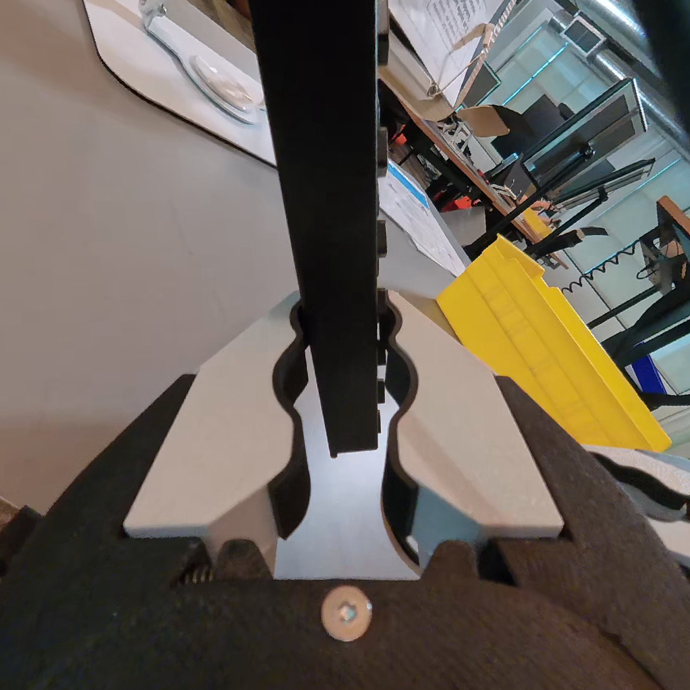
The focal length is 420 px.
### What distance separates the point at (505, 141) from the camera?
4.533 m

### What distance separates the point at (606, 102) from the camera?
1.072 m

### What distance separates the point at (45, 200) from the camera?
0.183 m

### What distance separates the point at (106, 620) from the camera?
0.055 m

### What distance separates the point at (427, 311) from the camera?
0.460 m

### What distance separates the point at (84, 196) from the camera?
0.200 m

